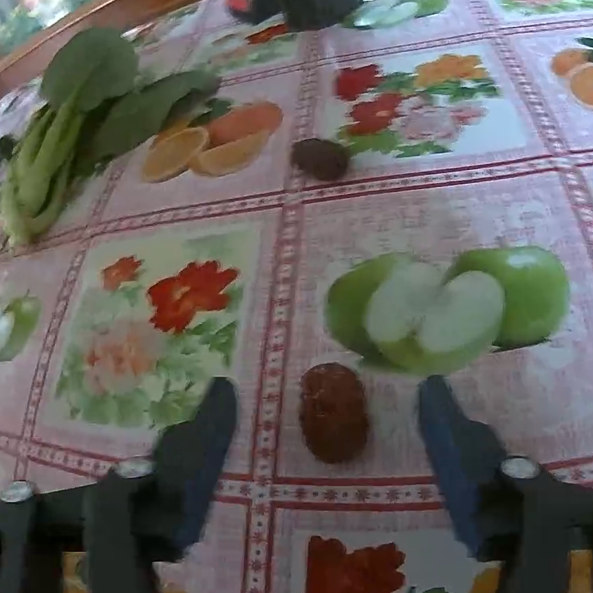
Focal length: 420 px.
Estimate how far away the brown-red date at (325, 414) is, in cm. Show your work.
Actual size ≈ 2.2 cm
Endpoints: (299, 418), (368, 408)
Size in pixels = √((368 - 299)² + (418 - 408)²) = 70 px
Depth = focal length × actual size / size in pixels = 420 × 2.2 / 70 = 13.2 cm
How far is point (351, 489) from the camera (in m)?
0.115
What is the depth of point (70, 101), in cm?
25.3
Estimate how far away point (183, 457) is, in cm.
7.8
